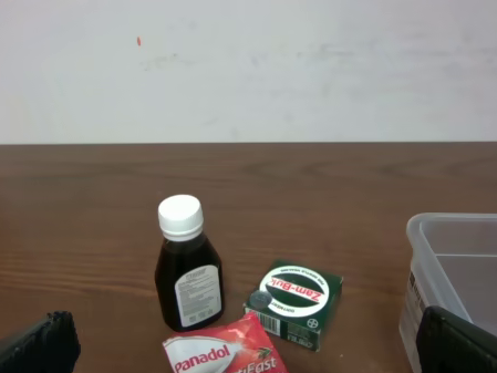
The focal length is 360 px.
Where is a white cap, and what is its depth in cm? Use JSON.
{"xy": [180, 216], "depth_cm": 24.3}
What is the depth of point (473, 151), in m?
0.56
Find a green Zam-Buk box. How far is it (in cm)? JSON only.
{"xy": [293, 301], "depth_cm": 28.2}
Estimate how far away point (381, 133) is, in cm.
58.8
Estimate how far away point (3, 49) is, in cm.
56.4
